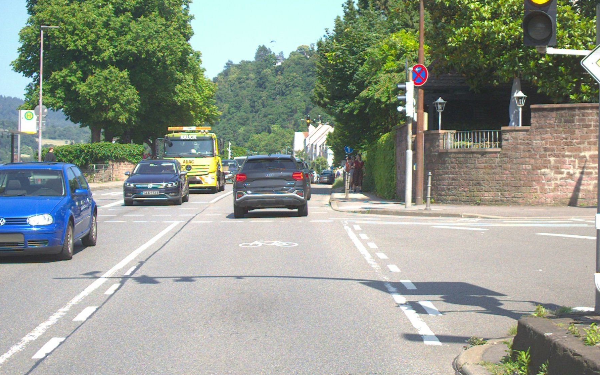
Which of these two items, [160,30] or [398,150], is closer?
[398,150]

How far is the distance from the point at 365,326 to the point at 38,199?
7975 millimetres

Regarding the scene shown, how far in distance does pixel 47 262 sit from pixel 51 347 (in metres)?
7.05

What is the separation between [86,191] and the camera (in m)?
17.9

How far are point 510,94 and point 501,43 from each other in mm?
5377

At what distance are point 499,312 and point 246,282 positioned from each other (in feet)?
11.2

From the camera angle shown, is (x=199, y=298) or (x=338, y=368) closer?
(x=338, y=368)

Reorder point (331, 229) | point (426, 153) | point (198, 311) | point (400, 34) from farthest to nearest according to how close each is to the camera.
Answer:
point (400, 34)
point (426, 153)
point (331, 229)
point (198, 311)

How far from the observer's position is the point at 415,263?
15671 mm

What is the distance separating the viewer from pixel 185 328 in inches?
398

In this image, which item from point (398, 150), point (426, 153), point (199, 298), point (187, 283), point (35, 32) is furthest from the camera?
point (35, 32)

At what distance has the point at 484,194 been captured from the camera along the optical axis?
98.0 ft

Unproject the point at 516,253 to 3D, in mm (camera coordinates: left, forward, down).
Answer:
(-3221, 17139, 976)

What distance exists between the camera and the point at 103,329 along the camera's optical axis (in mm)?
10034

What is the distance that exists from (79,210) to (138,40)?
63544mm

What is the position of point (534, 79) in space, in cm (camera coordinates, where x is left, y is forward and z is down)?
(-728, 3584, -335)

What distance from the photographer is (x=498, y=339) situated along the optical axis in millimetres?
9773

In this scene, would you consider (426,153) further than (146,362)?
Yes

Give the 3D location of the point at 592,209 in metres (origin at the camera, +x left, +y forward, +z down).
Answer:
(-6.49, 25.56, 0.50)

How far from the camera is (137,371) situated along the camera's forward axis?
8.21 metres

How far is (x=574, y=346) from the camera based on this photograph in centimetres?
708

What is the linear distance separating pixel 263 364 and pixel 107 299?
386 cm

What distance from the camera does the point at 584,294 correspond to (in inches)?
492
